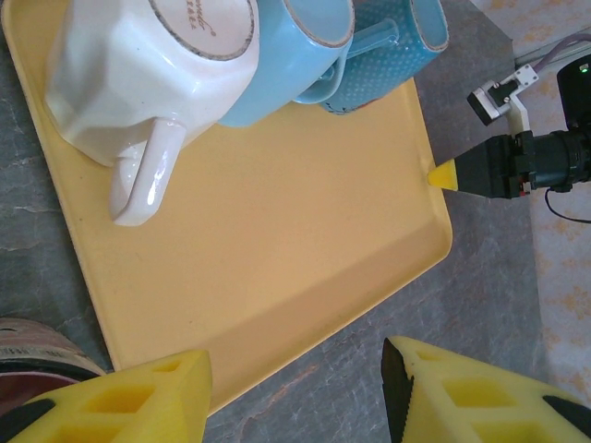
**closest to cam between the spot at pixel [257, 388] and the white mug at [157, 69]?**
white mug at [157, 69]

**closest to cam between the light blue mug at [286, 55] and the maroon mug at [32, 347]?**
maroon mug

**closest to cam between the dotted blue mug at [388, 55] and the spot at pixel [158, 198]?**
spot at pixel [158, 198]

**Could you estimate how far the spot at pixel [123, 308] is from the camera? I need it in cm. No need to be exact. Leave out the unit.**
21

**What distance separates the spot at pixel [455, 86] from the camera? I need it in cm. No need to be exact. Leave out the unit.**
52

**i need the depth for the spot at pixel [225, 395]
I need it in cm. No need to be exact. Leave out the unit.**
24

